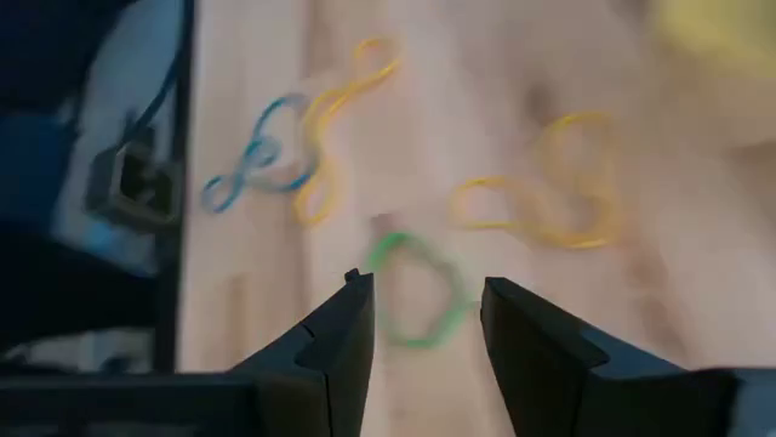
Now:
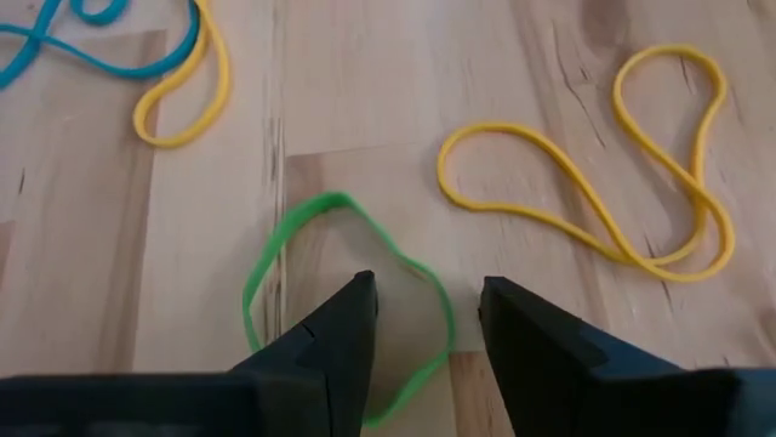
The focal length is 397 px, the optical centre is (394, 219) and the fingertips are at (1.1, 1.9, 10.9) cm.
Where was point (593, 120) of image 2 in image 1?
[535, 166]
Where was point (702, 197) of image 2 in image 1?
[594, 200]
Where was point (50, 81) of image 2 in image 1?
[248, 200]
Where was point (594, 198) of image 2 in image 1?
[536, 211]
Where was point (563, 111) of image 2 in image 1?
[518, 164]
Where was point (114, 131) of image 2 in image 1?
[281, 222]
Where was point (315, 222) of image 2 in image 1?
[389, 251]
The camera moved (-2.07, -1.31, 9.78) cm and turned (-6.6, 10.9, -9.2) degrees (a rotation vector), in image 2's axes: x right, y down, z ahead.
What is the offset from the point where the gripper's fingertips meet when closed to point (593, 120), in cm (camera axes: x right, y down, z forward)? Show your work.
Match in image 1: (535, 166)
Lens distortion: small
With the camera's turn undone = (535, 166) rotated by (6.6, -10.9, 9.2) degrees = (466, 139)
Parallax in x = 466 - 593 = -127 px
Pixels from centre = 466 - 394 = 72 px
Depth = (focal length * move right - pixels from centre * move ahead) / parallax = (397 * (-2.07) - 72 * 9.78) / (-127) = (-821.79 - 704.16) / (-127) = -1525.95 / (-127) = 12.0 cm
Right of the camera = (x - centre x) * depth / focal length = (593 - 394) * 12.0 / 397 = 6.0 cm
Down from the camera = (y - centre y) * depth / focal length = (120 - 219) * 12.0 / 397 = -3.0 cm
Offset = (right, down, depth) - fingertips = (6.0, -3.0, 12.0) - (1.1, 1.9, 10.9) = (4.9, -4.9, 1.1) cm
Would closing now pinch that exact spot? no
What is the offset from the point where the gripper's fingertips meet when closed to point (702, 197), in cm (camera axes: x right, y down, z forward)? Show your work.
Match in image 1: (594, 200)
Lens distortion: small
With the camera's turn undone = (594, 200) rotated by (6.6, -10.9, 9.2) degrees = (512, 181)
Parallax in x = 512 - 702 = -190 px
Pixels from centre = 512 - 394 = 118 px
Depth = (focal length * move right - pixels from centre * move ahead) / parallax = (397 * (-2.07) - 118 * 9.78) / (-190) = (-821.79 - 1154.04) / (-190) = -1975.83 / (-190) = 10.4 cm
Right of the camera = (x - centre x) * depth / focal length = (702 - 394) * 10.4 / 397 = 8.1 cm
Down from the camera = (y - centre y) * depth / focal length = (197 - 219) * 10.4 / 397 = -0.6 cm
Offset = (right, down, depth) - fingertips = (8.1, -0.6, 10.4) - (1.1, 1.9, 10.9) = (7.0, -2.5, -0.5) cm
Would closing now pinch that exact spot? no
